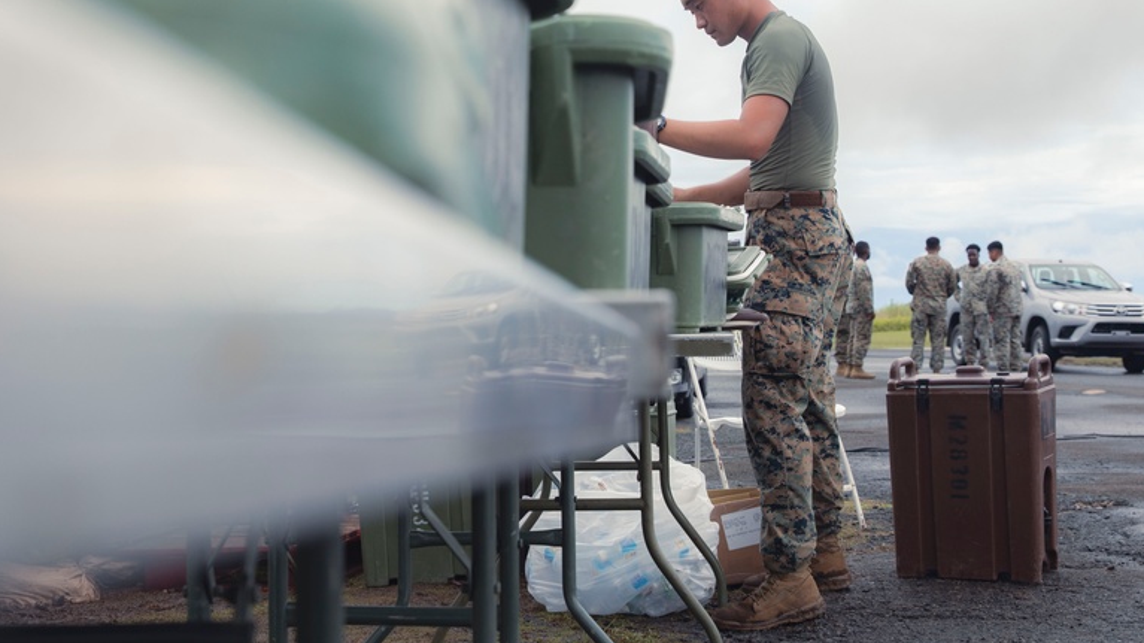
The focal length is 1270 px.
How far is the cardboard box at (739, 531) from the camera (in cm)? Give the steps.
Edge pixels: (731, 488), (741, 585)
Actual size ≈ 32.6 cm
Size in pixels = sqrt((741 - 731)^2 + (585 - 488)^2) = 98 px
Distance = focal length * actual size / size in pixels = 1270 * 32.6 / 98 = 422.5 cm
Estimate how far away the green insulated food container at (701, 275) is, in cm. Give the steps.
Edge pixels: (696, 203), (696, 331)
Actual size ≈ 30.2 cm
Size in pixels = 331 - 203 = 128 px
Distance = focal length * actual size / size in pixels = 1270 * 30.2 / 128 = 299.6 cm
